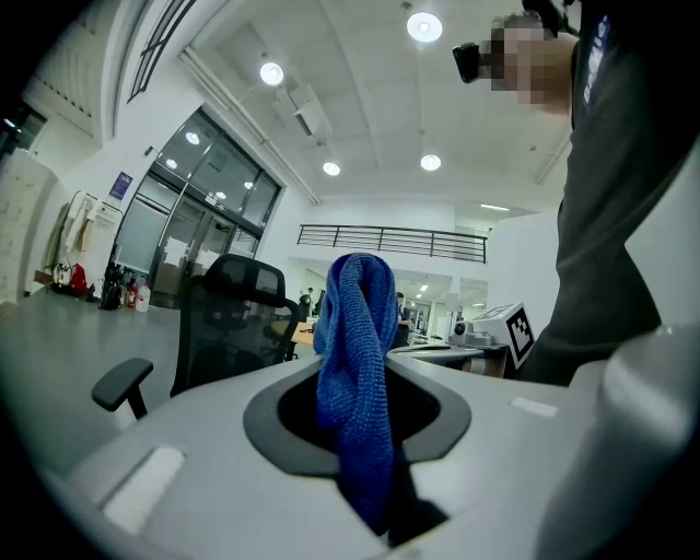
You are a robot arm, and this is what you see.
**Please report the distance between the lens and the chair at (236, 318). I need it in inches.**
About 22.6 in

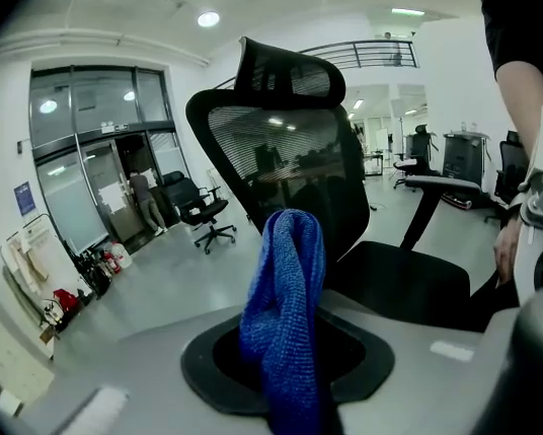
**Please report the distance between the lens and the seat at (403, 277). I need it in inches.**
About 13.4 in

